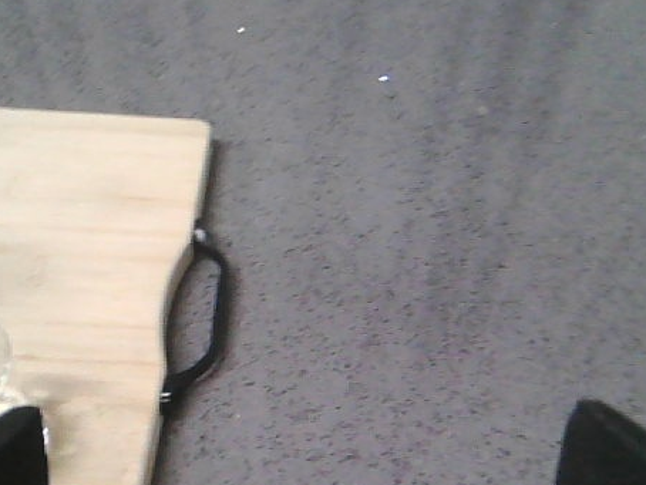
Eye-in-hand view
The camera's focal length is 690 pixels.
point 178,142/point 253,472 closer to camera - Point 253,472.
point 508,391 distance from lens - 33 cm.
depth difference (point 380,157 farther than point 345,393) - 12 cm.
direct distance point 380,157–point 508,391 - 18 cm.
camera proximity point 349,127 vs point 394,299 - Point 394,299.
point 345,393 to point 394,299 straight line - 6 cm.
